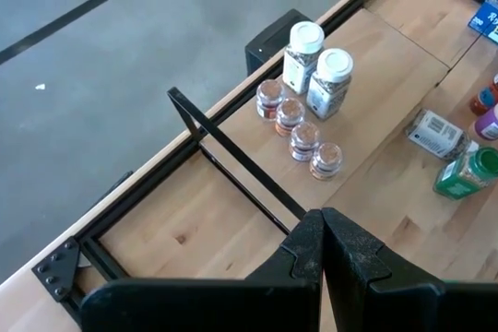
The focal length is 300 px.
1. Asked which side of the green-lidded jar seen at (474, 171) the white-capped spice jar seen at (330, 78) is on, which answer would be the truth, right or left?
Left
2. Suppose the image is rotated so its left edge becomes the top edge. Would the green-lidded jar seen at (474, 171) be below or above the white-capped spice jar seen at (330, 78)?
Below
